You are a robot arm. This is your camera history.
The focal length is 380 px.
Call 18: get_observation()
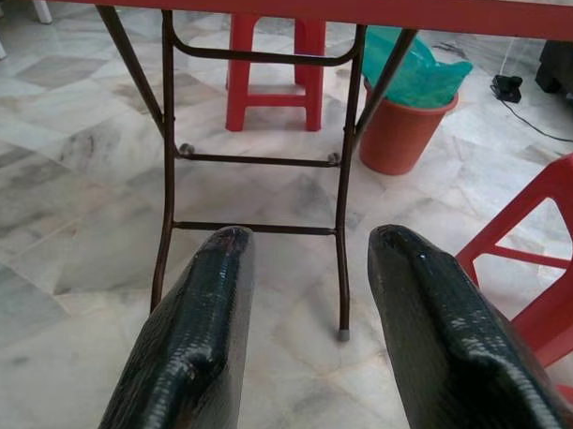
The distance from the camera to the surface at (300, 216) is 104 cm.
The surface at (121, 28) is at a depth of 54 cm.
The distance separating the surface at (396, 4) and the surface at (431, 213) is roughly 98 cm.
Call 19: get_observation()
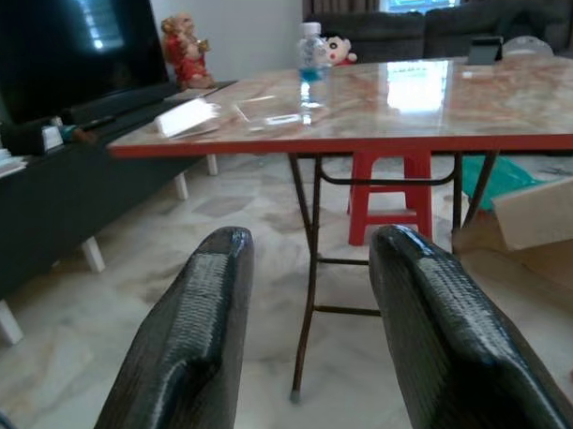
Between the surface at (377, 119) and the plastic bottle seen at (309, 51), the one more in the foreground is the surface at (377, 119).
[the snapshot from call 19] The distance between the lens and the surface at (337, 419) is 88 cm.
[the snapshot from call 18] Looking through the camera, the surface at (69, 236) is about 94 cm away.
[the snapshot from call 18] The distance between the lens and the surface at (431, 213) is 111 cm.
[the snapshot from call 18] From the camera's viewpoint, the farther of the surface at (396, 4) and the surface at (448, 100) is the surface at (448, 100).
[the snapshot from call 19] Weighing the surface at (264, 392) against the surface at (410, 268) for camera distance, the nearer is the surface at (410, 268).
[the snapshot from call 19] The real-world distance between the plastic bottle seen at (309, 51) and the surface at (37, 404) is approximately 109 cm.
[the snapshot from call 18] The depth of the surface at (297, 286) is 92 cm.
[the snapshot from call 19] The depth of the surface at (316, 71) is 68 cm.
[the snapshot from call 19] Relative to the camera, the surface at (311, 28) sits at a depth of 67 cm.
